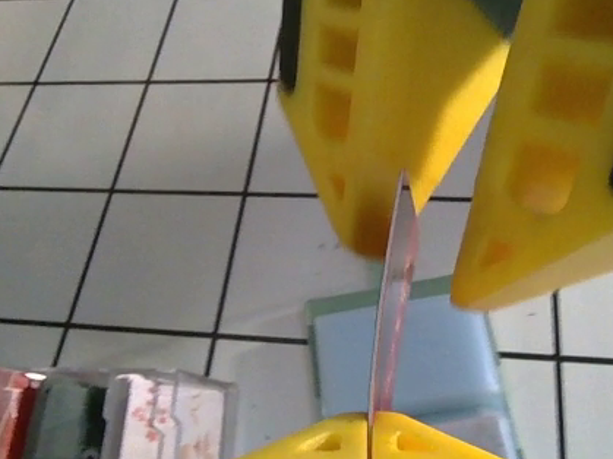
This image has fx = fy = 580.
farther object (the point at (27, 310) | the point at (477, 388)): The point at (27, 310)
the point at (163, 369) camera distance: 35 cm
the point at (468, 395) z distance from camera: 30 cm
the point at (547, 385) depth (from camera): 30 cm
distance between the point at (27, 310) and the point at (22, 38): 26 cm
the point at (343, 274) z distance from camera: 36 cm
